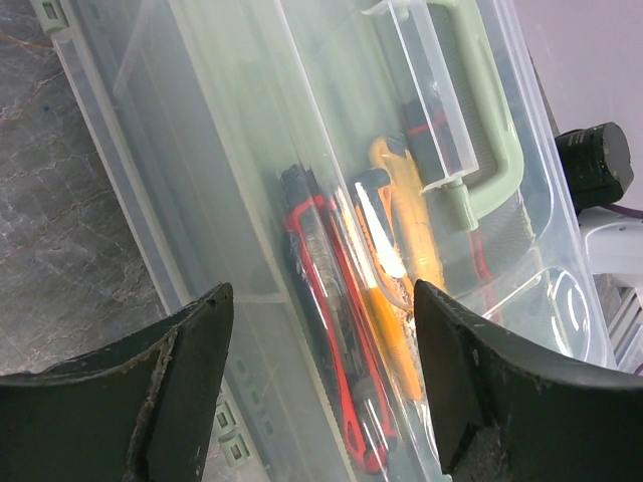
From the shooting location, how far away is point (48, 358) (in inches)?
10.26

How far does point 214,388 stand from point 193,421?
0.061ft

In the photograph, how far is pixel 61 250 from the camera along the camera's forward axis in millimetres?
270

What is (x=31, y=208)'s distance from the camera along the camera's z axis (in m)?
0.264

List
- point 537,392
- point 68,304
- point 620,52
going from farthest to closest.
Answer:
point 620,52 → point 68,304 → point 537,392

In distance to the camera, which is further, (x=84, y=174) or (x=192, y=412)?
(x=84, y=174)

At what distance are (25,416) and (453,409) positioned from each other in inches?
3.56

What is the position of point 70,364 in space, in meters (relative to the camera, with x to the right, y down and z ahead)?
(-0.050, 0.024, 0.077)

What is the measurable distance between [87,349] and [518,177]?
0.296 m

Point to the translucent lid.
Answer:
(252, 151)

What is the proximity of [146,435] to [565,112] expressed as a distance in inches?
29.71

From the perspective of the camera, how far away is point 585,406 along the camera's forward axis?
0.050 meters

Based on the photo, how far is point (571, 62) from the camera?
61.3cm

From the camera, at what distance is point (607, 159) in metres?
0.330

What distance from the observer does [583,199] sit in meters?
0.371

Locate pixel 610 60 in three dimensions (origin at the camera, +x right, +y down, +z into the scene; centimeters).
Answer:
(42.0, -27.0, 57.9)

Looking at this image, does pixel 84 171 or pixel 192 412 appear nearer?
pixel 192 412

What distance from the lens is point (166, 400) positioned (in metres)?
0.087
